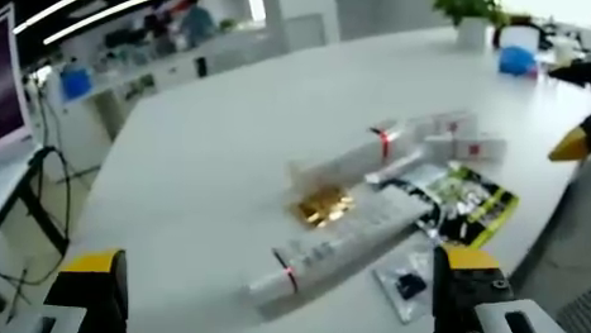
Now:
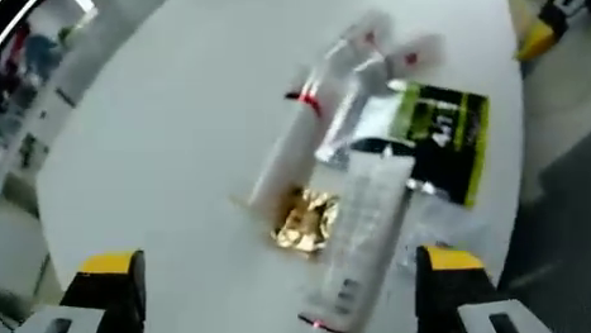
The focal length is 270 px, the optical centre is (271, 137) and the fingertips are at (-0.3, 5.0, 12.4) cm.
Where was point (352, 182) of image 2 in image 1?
[377, 200]
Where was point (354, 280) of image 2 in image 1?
[332, 246]
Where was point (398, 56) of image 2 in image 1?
[463, 142]
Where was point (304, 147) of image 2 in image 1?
[360, 168]
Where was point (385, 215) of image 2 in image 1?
[388, 226]
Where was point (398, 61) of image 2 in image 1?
[462, 146]
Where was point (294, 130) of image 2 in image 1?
[361, 149]
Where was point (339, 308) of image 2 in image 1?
[307, 259]
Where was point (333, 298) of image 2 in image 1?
[307, 249]
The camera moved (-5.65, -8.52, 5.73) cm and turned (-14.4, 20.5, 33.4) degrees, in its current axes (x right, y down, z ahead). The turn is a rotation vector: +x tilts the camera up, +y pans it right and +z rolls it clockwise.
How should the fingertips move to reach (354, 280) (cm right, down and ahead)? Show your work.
In image 1: (332, 246)
Lens distortion: too large to triangulate
Estimated depth ≈ 16.8 cm
Right of the camera ≈ 6.0 cm
Down from the camera ≈ 10.3 cm
Offset = (right, down, depth) − fingertips = (6.0, 10.3, 16.8) − (-0.3, 5.0, 12.4) = (6.3, 5.3, 4.4) cm
Between the fingers? no
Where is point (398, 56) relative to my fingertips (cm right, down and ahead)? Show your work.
In image 1: (463, 142)
Lens distortion: too large to triangulate
Estimated depth ≈ 26.0 cm
Right of the camera ≈ 13.8 cm
Down from the camera ≈ -8.8 cm
Offset = (right, down, depth) − fingertips = (13.8, -8.8, 26.0) − (-0.3, 5.0, 12.4) = (14.1, -13.8, 13.6) cm
Between the fingers? no
